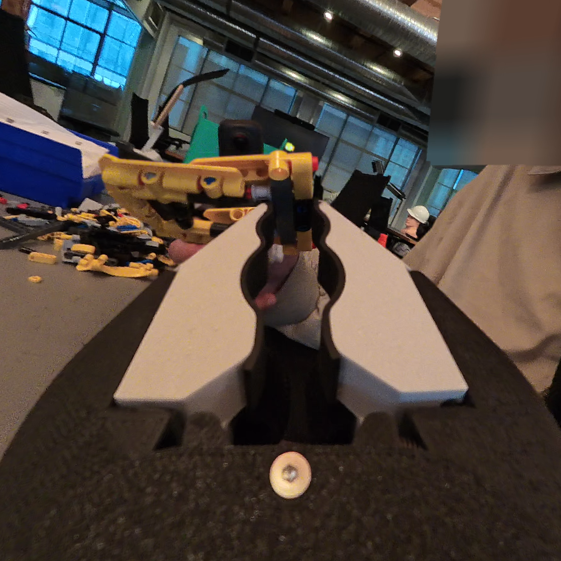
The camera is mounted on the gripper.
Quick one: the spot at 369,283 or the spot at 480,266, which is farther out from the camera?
Probably the spot at 480,266.
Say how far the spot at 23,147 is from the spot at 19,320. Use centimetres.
35.1 centimetres
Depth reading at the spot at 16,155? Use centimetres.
50.7 centimetres or so.
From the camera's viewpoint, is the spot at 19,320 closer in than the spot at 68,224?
Yep
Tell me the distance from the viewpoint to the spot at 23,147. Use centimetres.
Depth: 50.2 centimetres.
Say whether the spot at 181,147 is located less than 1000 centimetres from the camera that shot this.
Yep
